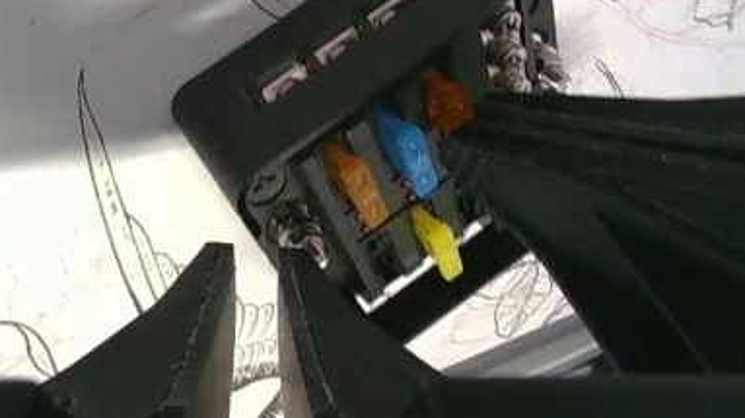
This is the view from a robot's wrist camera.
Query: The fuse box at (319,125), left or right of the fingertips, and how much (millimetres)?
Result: Right by 17 millimetres.
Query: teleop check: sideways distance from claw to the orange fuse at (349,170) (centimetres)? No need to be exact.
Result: Right by 2 centimetres.
